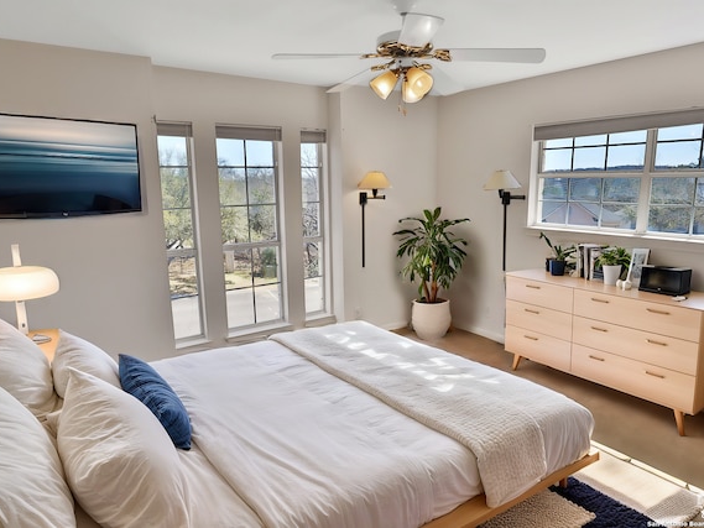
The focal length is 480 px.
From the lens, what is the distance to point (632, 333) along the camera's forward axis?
312 centimetres

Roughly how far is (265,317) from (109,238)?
5.26 ft

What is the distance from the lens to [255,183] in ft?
14.0

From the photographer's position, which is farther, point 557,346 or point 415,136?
point 415,136

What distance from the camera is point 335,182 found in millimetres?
4526

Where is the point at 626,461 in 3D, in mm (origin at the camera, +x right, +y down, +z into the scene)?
(1528, 1101, 2646)

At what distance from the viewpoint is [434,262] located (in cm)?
460

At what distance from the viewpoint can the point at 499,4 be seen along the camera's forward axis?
2.38 metres

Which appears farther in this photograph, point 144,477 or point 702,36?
point 702,36

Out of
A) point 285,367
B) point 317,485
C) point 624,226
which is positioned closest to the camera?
point 317,485

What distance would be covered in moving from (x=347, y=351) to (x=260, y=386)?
580 millimetres

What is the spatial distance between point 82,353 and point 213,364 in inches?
29.4

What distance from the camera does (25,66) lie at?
9.68 ft

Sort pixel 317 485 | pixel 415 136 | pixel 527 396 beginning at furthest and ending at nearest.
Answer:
pixel 415 136 → pixel 527 396 → pixel 317 485

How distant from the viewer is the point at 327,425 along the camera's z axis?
6.40ft

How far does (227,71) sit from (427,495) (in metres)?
3.37

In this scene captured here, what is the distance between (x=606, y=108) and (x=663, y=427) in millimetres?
2293

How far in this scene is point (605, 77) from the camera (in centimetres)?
358

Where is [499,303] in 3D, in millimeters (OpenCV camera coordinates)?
(1429, 385, 4632)

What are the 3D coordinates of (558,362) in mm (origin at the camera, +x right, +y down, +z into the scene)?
(1565, 750, 3611)

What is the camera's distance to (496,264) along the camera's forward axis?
4.59 metres

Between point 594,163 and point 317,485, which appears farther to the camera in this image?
point 594,163

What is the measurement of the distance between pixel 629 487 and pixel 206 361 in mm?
2321
